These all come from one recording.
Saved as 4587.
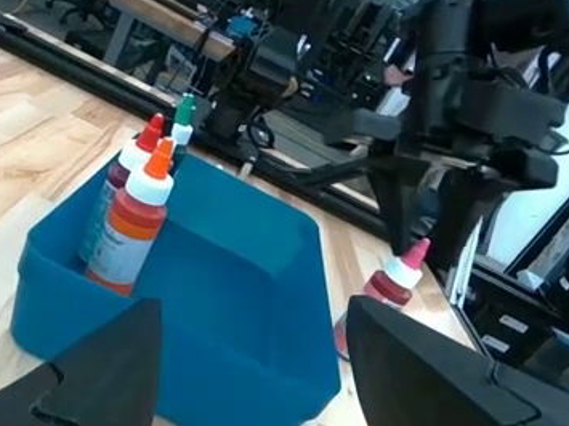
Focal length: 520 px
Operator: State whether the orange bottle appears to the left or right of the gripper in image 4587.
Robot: Left.
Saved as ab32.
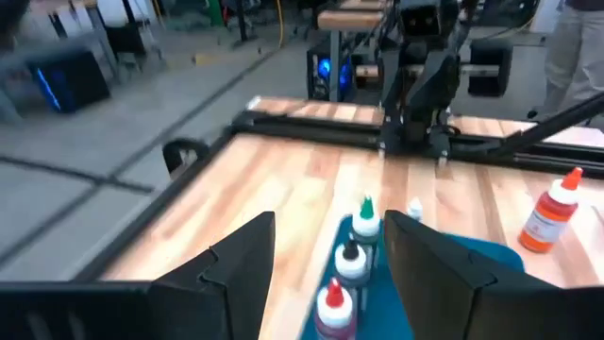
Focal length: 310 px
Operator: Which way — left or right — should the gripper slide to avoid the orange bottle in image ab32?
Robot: Left.
